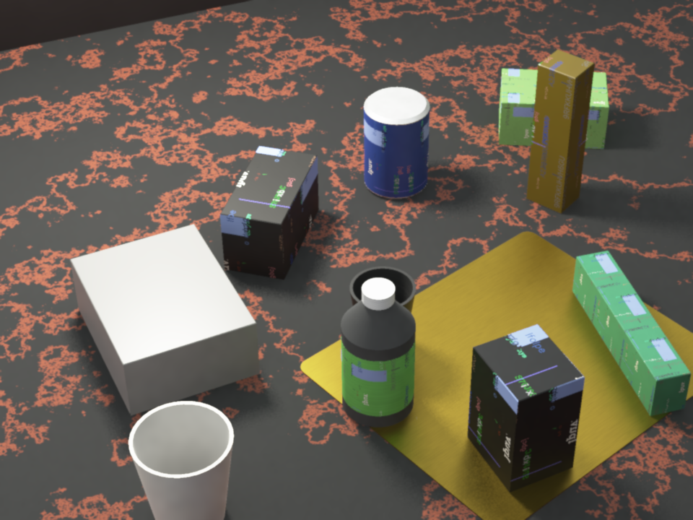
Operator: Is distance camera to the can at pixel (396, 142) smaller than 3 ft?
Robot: No.
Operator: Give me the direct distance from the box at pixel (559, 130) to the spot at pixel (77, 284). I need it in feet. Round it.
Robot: About 2 ft, straight-line.
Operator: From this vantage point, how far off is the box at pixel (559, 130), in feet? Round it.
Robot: I'd say 5 ft.
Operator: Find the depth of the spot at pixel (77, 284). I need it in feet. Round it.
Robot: Estimated at 5 ft.
